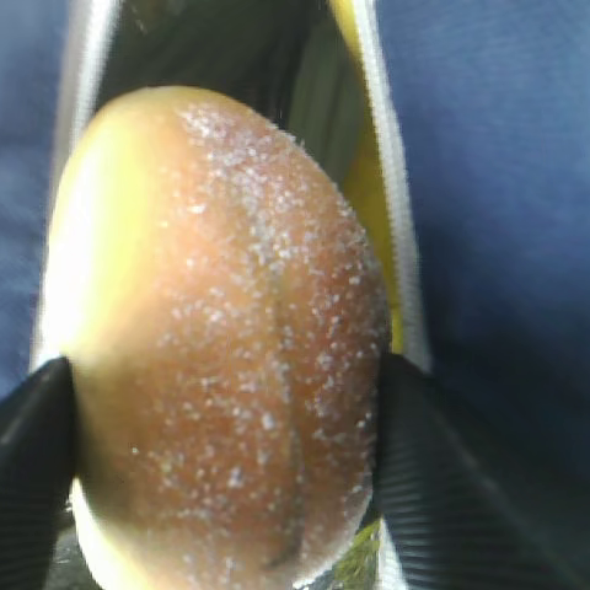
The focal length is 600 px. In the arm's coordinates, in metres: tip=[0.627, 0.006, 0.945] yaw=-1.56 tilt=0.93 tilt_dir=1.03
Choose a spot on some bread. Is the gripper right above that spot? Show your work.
Bread: pixel (215, 333)
Spot straight below the gripper: (223, 399)
Error right in the image ≈ 0.018 m
Error up in the image ≈ 0.016 m
Image right, in the arm's axes = (cos(yaw), sin(yaw)) = (cos(-1.56), sin(-1.56)) = (0.011, -1.000)
Image up, in the arm's axes = (-sin(yaw), cos(yaw)) = (1.000, 0.011)
Move = error right · image right + error up · image up = 0.018 · (0.011, -1.000) + 0.016 · (1.000, 0.011) = (0.016, -0.018) m
Target = tip + move = (0.627, 0.006) + (0.016, -0.018) = (0.643, -0.012) m
Length of the move = √(0.016² + (-0.018)²) = 0.024 m
Lined up (within 0.02 m)? 0.024 ≥ 0.02, so no
